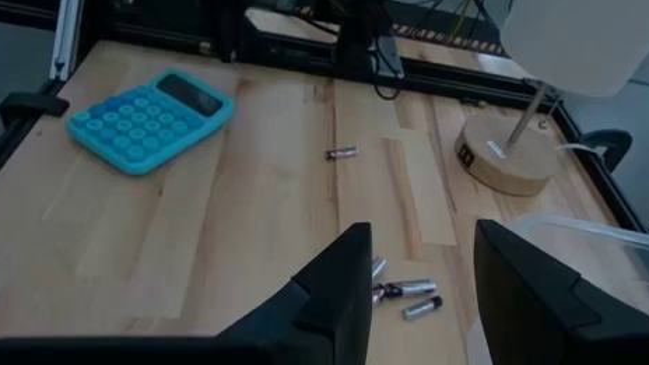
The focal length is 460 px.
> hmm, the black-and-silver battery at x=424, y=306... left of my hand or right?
right
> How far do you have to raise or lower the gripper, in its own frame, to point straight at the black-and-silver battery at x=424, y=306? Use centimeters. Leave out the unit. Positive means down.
22.7
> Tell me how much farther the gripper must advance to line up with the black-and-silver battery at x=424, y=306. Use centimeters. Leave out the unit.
26.2
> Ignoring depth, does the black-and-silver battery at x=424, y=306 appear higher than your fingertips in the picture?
no
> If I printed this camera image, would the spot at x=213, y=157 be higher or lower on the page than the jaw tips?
higher
